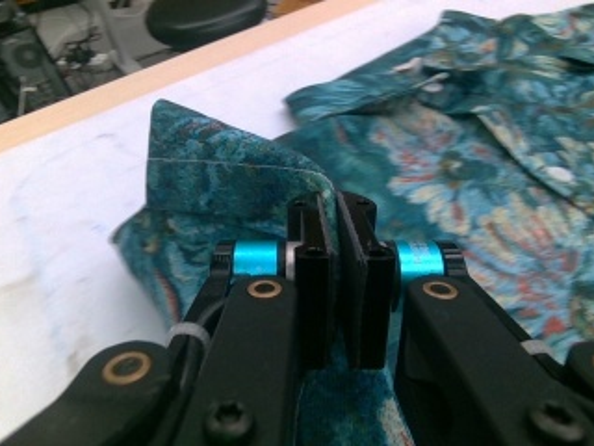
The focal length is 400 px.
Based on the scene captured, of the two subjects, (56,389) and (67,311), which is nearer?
(56,389)

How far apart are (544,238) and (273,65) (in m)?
0.234

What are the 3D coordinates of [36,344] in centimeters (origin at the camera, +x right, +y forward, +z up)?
(-12.2, 18.6, -5.7)

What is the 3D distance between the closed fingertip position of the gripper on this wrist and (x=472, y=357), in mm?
60

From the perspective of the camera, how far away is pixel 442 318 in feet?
0.215

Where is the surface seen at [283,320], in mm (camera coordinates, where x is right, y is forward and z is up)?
(-2, 64, -16)

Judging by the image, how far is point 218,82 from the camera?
1.045ft

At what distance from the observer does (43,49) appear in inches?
52.00

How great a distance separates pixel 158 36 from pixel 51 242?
0.896 meters

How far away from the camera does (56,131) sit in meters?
0.295

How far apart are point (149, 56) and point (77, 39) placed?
289mm

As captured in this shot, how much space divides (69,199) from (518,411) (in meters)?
0.262

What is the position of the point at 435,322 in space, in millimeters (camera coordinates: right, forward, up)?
(22, 65, -16)

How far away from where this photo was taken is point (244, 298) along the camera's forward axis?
69 mm

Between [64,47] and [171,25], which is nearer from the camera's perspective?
[171,25]

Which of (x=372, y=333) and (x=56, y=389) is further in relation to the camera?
(x=56, y=389)

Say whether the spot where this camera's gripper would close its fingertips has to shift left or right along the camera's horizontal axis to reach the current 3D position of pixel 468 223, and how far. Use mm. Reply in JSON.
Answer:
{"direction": "right", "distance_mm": 81}

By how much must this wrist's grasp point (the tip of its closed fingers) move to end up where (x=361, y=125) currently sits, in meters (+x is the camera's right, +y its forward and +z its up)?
(0.031, 0.134, 0.067)

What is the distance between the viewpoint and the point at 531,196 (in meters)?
0.217

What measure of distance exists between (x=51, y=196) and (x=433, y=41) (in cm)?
28.5

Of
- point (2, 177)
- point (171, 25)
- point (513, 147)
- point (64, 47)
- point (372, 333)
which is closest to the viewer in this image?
point (372, 333)

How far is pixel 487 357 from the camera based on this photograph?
0.186 ft

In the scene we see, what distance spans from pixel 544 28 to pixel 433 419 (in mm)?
353

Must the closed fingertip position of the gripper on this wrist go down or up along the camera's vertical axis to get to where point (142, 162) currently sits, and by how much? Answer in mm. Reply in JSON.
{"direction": "up", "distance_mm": 47}

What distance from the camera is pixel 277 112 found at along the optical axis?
0.287 metres

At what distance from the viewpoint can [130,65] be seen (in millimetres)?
1634

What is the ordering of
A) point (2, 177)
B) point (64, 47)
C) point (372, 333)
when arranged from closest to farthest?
1. point (372, 333)
2. point (2, 177)
3. point (64, 47)
